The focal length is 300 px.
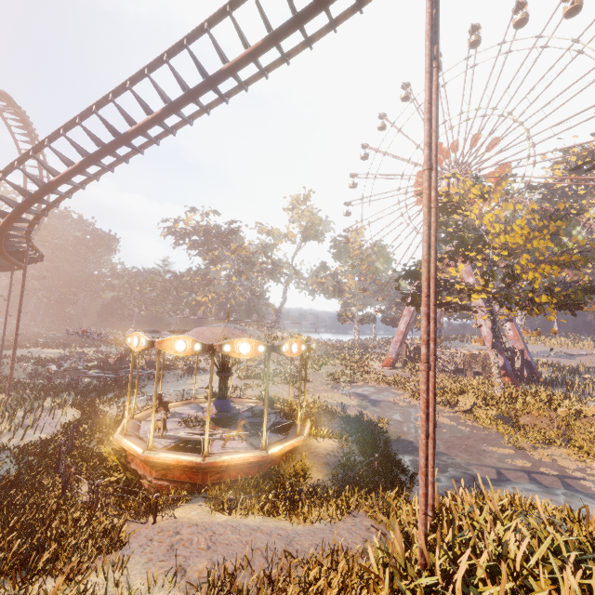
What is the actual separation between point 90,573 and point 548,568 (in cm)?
798

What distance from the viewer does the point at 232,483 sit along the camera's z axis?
9.88 metres

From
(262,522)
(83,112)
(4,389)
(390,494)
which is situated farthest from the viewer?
(4,389)

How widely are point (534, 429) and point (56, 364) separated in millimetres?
38967

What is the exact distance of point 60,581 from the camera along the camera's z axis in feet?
15.5

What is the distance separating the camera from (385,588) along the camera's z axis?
5.00m

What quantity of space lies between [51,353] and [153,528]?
40146 mm

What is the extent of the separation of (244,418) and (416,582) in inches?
280

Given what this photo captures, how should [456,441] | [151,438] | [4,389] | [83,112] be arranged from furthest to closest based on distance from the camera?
[4,389], [456,441], [83,112], [151,438]

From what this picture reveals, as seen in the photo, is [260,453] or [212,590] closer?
[212,590]

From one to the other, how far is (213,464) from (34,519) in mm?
4239

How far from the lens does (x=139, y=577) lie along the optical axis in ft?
17.9

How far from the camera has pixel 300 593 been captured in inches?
206

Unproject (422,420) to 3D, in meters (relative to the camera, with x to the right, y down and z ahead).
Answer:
(2.36, 2.32, 5.61)

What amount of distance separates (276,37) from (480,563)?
14.2 metres

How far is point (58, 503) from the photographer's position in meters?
8.57

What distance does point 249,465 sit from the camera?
996 centimetres

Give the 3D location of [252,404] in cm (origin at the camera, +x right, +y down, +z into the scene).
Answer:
(-243, 579, 1603)

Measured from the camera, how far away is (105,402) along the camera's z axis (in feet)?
64.1

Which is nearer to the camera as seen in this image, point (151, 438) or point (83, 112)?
point (151, 438)

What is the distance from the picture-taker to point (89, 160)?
12.4 m

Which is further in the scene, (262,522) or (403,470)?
(403,470)

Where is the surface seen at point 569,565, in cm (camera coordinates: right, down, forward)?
(490, 484, 536)
